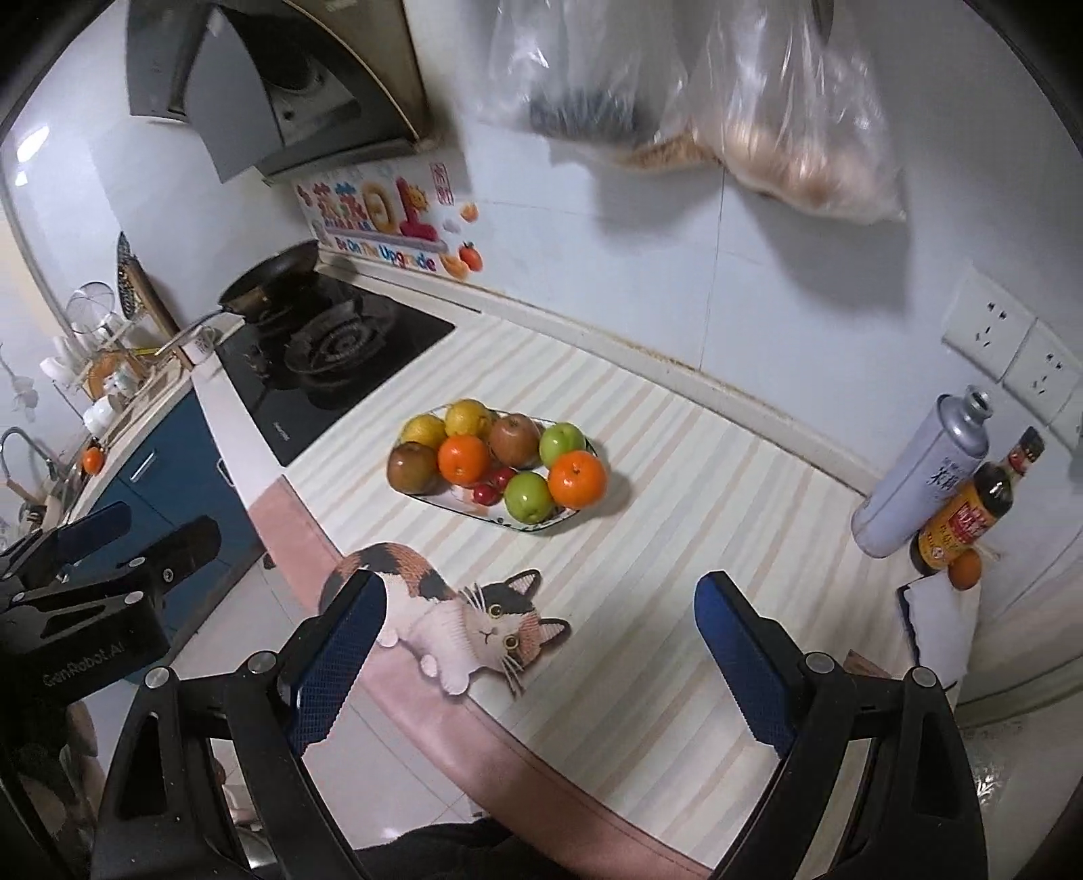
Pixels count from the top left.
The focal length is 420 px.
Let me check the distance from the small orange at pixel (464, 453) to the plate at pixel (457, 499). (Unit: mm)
roughly 63 mm
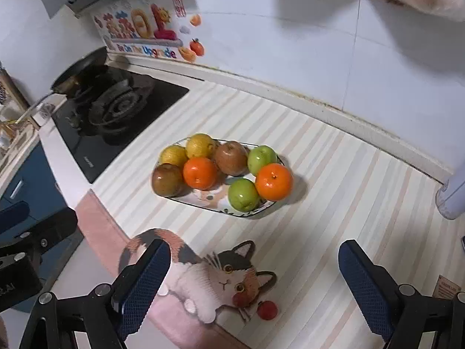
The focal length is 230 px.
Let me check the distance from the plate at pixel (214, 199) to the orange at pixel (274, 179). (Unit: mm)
roughly 134 mm
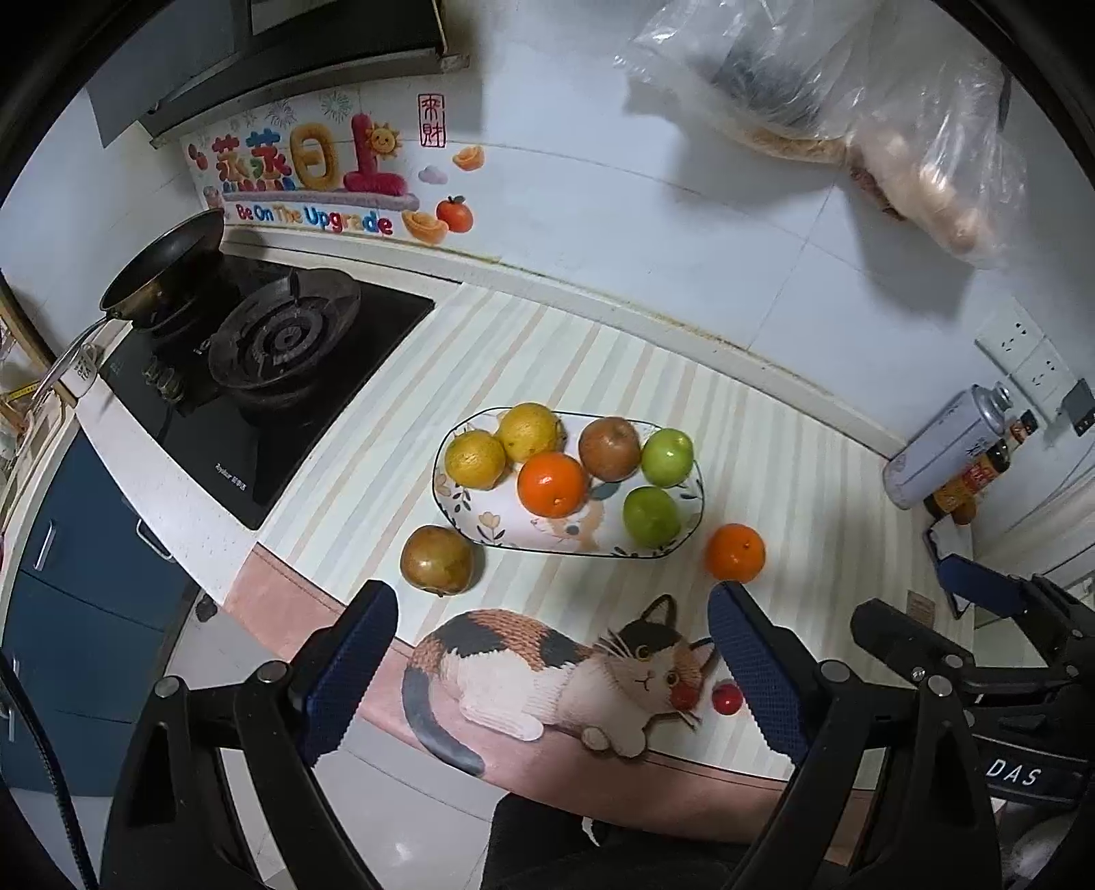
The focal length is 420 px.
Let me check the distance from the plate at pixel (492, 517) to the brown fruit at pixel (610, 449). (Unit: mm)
roughly 134 mm
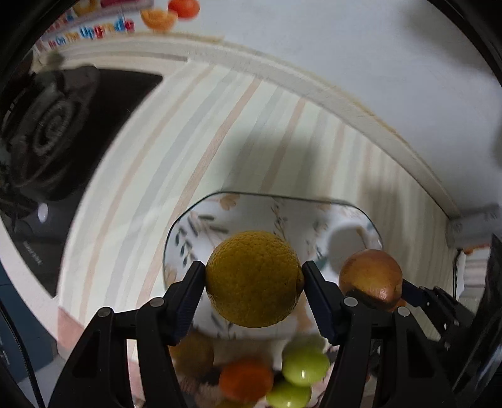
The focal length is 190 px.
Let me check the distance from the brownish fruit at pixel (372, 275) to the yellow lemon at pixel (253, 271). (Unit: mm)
roughly 112 mm
